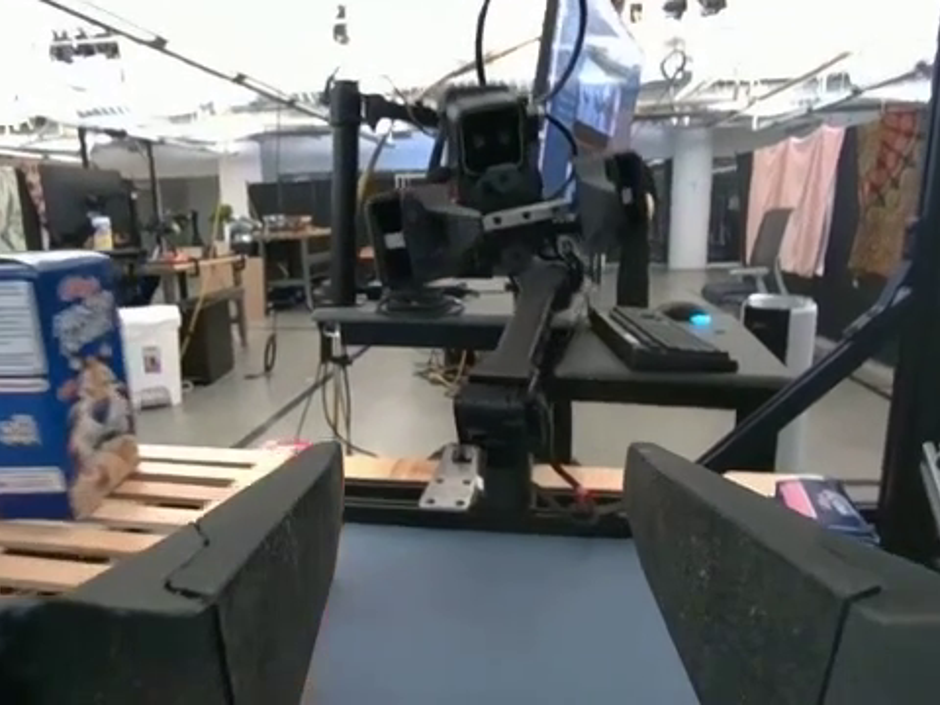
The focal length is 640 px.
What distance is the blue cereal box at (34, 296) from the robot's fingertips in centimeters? 26
